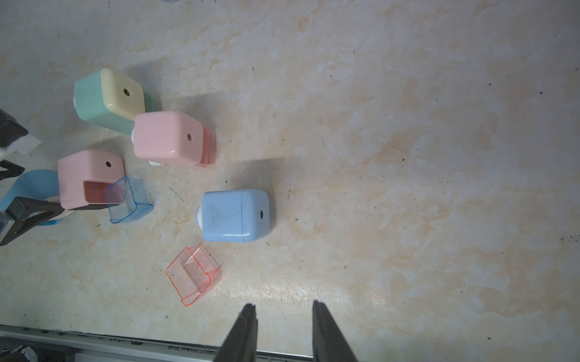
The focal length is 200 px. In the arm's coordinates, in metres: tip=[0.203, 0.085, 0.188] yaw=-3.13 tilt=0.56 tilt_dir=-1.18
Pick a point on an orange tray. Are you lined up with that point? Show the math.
Orange tray: at (193, 274)
Where the gripper would land: (317, 240)
Error right in the picture ≈ -0.186 m
Error up in the picture ≈ -0.056 m
Picture right, in the arm's axes = (cos(yaw), sin(yaw)) = (cos(-3.13), sin(-3.13)) = (-1.000, -0.012)
Picture up, in the arm's axes = (-sin(yaw), cos(yaw)) = (0.012, -1.000)
Move = error right × picture right + error up × picture up = -0.186 × (-1.000, -0.012) + (-0.056) × (0.012, -1.000) = (0.185, 0.058) m
Goal = tip + move = (0.203, 0.085) + (0.185, 0.058) = (0.388, 0.143) m
Distance to move = √(0.185² + 0.058²) = 0.194 m
Lined up (within 0.02 m)? 0.194 ≥ 0.02, so no
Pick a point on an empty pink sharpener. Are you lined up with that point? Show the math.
Empty pink sharpener: at (89, 176)
Where the gripper would land: (317, 240)
Error right in the picture ≈ -0.316 m
Error up in the picture ≈ 0.080 m
Picture right, in the arm's axes = (cos(yaw), sin(yaw)) = (cos(-3.13), sin(-3.13)) = (-1.000, -0.012)
Picture up, in the arm's axes = (-sin(yaw), cos(yaw)) = (0.012, -1.000)
Move = error right × picture right + error up × picture up = -0.316 × (-1.000, -0.012) + 0.080 × (0.012, -1.000) = (0.317, -0.076) m
Goal = tip + move = (0.203, 0.085) + (0.317, -0.076) = (0.520, 0.009) m
Distance to move = √(0.317² + (-0.076)²) = 0.326 m
Lined up (within 0.02 m)? 0.326 ≥ 0.02, so no
